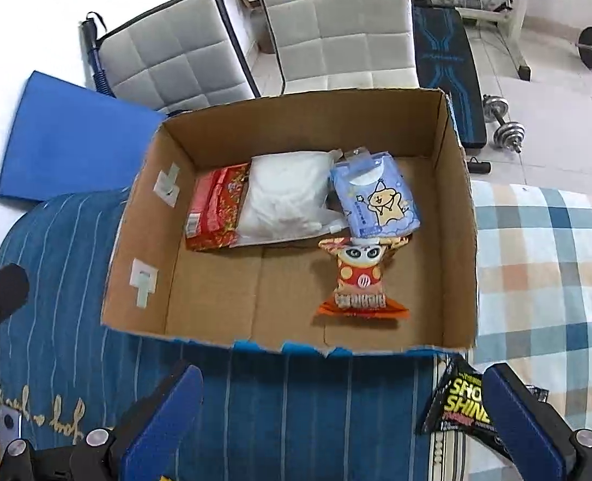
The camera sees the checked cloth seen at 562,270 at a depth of 30 cm.
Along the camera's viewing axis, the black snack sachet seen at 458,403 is 27 cm out.
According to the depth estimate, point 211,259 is 41 cm from the camera.
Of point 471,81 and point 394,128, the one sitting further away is point 471,81.
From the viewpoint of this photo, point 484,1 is 155 cm away.
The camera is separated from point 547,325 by 28 cm.
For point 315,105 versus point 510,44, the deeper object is point 510,44.
